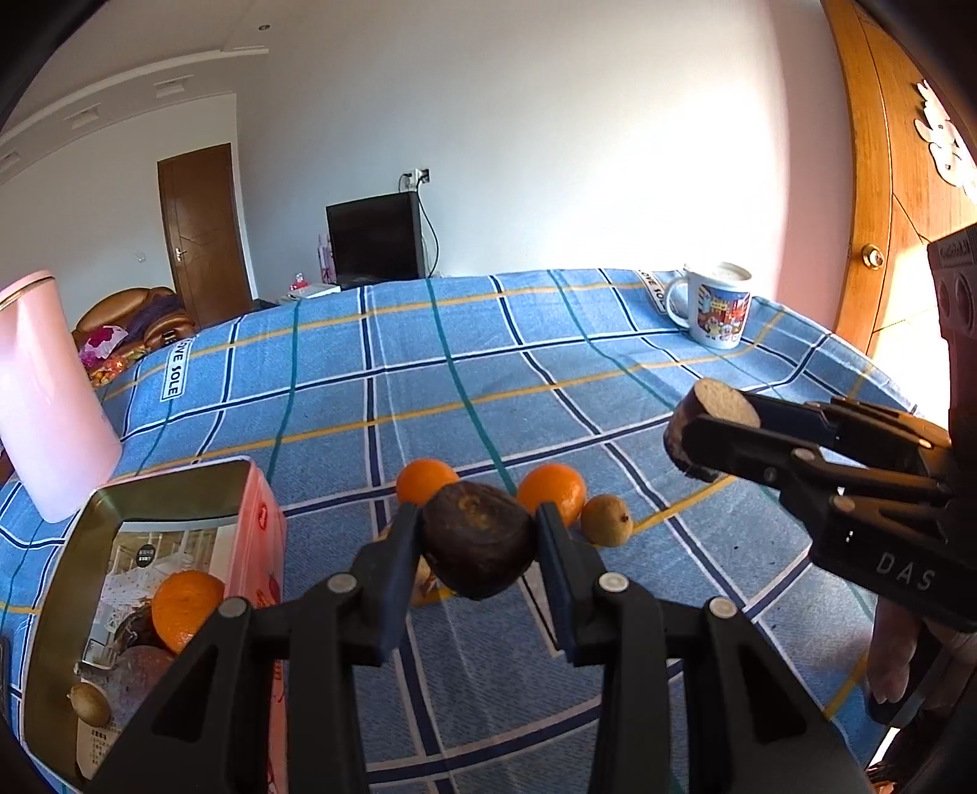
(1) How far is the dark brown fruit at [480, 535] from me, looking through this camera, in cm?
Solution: The distance from the camera to the dark brown fruit at [480, 535] is 10.4 centimeters.
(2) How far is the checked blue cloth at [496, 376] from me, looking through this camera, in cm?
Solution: The distance from the camera to the checked blue cloth at [496, 376] is 33.7 centimeters.
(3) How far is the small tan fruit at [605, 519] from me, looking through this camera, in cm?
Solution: The distance from the camera to the small tan fruit at [605, 519] is 17.0 centimeters.
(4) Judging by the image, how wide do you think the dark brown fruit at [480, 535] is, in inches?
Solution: Width-wise, the dark brown fruit at [480, 535] comes in at 1.4 inches.
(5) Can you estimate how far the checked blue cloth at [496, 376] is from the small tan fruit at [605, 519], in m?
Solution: A string stretched from the small tan fruit at [605, 519] to the checked blue cloth at [496, 376] would measure 0.193 meters.
